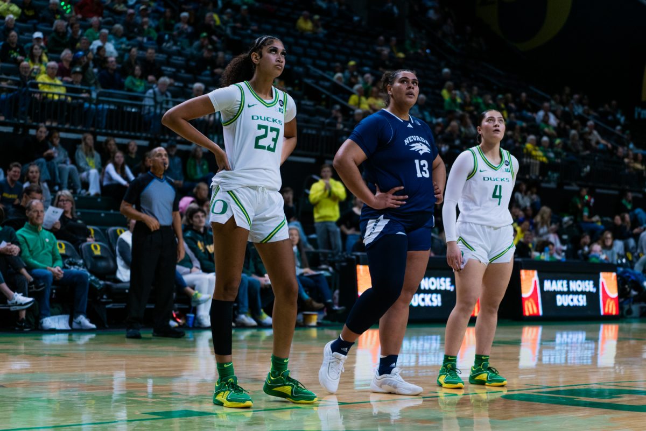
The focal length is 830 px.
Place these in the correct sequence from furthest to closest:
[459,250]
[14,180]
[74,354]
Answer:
[14,180] → [74,354] → [459,250]

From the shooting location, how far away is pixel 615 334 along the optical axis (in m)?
11.4

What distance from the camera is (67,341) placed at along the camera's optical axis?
8.12 m

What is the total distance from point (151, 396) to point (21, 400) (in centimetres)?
70

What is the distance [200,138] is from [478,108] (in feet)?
62.9

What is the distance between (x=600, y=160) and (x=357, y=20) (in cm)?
835

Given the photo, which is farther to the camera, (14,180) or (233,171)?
(14,180)

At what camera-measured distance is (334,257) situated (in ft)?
44.0

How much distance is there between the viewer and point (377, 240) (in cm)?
494

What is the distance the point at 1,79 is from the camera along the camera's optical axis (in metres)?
12.8

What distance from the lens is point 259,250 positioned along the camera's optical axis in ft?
15.0

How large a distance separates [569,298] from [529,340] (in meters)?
4.50

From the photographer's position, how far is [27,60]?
527 inches

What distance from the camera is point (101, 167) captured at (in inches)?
522

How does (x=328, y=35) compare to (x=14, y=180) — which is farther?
(x=328, y=35)

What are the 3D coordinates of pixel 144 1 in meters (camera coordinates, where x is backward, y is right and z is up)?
(-17.44, -3.73, 4.47)

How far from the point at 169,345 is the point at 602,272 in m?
9.21

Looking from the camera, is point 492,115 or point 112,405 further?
point 492,115

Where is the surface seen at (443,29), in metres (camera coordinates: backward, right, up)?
(-29.00, 4.19, 6.48)

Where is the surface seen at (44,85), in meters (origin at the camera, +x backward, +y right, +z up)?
(-13.13, -4.39, 2.04)

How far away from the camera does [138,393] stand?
486 cm

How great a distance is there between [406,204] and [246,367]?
2.17 m

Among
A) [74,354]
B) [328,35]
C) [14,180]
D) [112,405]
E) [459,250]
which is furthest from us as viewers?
[328,35]
